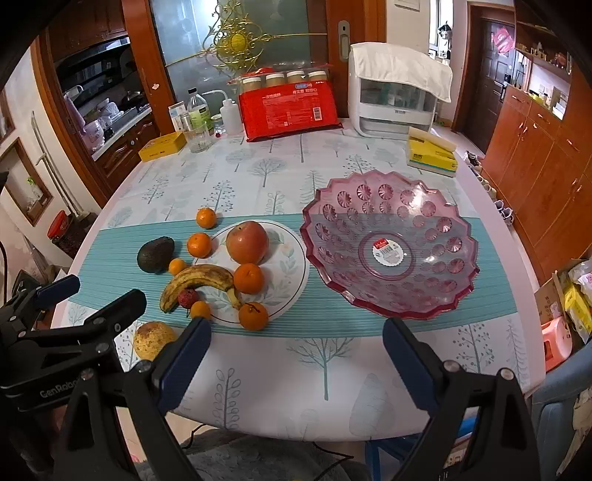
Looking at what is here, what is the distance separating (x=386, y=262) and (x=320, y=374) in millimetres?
200

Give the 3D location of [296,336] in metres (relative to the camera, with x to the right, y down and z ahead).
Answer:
(-0.001, 0.111, 0.294)

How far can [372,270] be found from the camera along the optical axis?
0.339 metres

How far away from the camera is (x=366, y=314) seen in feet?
0.994

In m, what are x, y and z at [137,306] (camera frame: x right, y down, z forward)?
(-0.107, 0.035, 0.121)

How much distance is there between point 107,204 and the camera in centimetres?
55.2

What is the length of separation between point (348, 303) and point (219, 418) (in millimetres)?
245

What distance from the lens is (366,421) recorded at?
217 mm

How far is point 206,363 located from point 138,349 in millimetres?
103

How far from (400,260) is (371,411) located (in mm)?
235

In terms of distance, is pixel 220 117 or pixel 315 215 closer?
pixel 315 215

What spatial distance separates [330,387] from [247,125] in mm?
671

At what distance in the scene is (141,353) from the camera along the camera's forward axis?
0.236 metres

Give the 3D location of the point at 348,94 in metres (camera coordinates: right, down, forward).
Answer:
(0.166, -0.510, 0.576)

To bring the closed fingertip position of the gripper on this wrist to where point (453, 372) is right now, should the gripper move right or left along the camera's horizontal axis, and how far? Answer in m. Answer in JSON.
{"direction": "right", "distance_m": 0.060}

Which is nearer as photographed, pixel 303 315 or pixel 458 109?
pixel 303 315

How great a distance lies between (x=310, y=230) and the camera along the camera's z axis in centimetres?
31.2

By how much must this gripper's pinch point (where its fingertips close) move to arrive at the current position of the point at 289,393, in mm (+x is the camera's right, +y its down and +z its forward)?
(-10, 139, 121)

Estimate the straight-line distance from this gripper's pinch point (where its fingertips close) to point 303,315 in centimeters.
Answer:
18.9

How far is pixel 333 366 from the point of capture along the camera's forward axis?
266mm

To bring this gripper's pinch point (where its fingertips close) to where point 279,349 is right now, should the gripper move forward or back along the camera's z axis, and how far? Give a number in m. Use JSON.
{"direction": "forward", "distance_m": 0.156}

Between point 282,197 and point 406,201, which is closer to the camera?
point 406,201

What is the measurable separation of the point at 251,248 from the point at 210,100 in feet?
2.167

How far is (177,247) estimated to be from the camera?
0.404 metres

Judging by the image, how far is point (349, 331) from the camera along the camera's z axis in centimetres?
29.2

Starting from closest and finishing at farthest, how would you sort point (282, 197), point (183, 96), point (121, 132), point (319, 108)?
point (282, 197) → point (319, 108) → point (183, 96) → point (121, 132)

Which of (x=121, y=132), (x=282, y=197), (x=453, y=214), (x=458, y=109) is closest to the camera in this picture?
(x=453, y=214)
